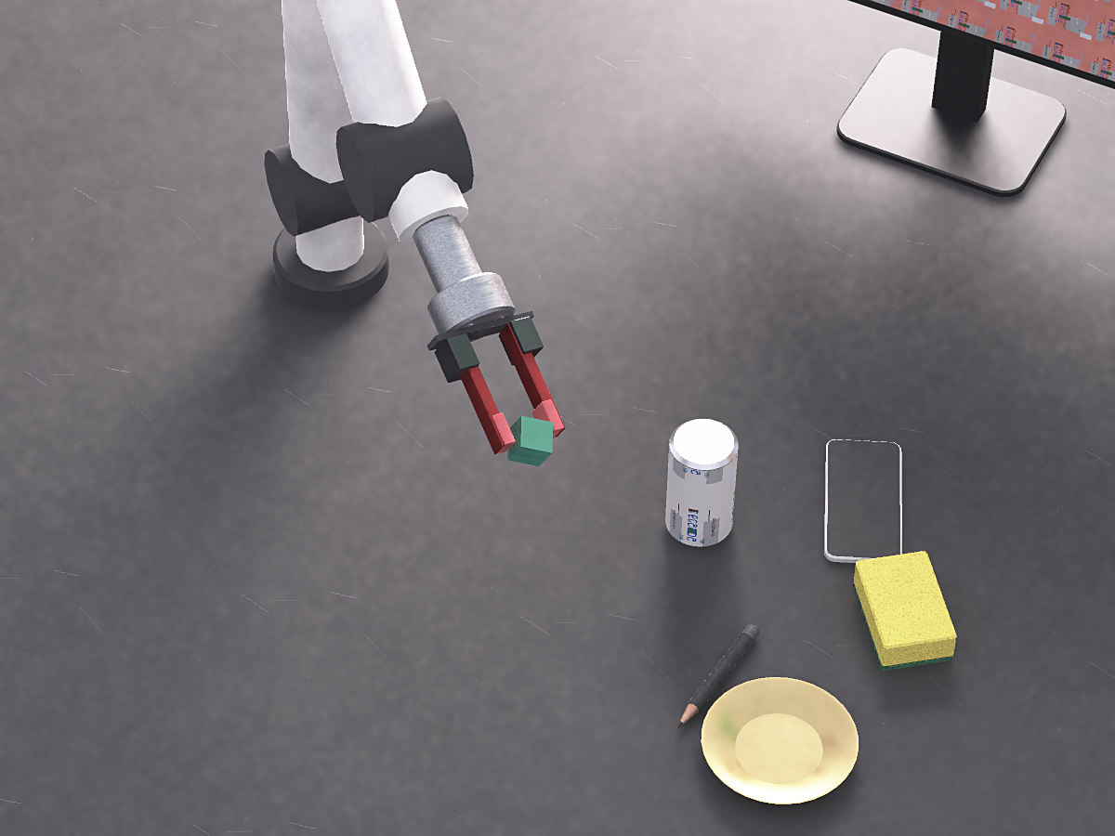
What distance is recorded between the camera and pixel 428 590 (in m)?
3.152

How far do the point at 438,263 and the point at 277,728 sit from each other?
460 mm

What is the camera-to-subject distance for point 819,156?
3.568 meters

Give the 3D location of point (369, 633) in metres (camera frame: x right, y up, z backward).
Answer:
(-0.180, -0.206, -3.115)

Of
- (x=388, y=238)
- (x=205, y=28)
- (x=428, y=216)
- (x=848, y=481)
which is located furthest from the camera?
(x=205, y=28)

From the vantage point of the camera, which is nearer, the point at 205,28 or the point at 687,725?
the point at 687,725

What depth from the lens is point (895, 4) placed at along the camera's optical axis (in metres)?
3.518

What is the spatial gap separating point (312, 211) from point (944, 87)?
0.744 meters

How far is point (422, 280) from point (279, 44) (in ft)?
1.352

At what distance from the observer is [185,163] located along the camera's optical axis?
3551mm

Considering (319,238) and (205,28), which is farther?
(205,28)

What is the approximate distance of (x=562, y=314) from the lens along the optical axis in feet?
11.164

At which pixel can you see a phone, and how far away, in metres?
[862,500], 3.223 metres

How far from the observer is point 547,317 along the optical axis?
3.400 metres

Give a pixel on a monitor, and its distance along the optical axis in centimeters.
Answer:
[961, 94], 357.4 centimeters

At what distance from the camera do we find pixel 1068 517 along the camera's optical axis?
3.221m

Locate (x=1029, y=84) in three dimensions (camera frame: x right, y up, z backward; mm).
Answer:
(527, 373, -3649)

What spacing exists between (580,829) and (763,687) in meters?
0.230

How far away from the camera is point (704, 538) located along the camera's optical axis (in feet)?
10.422
